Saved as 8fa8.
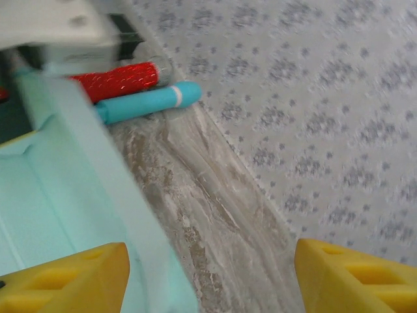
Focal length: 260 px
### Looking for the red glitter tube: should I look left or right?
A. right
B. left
B. left

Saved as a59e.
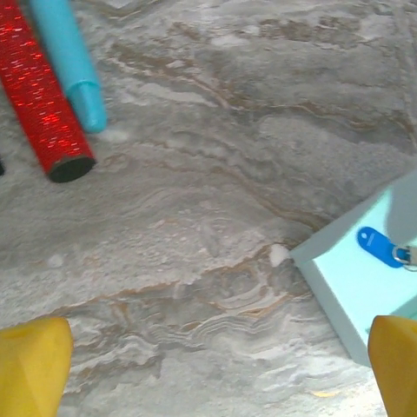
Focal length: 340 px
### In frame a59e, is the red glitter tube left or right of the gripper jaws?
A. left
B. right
A. left

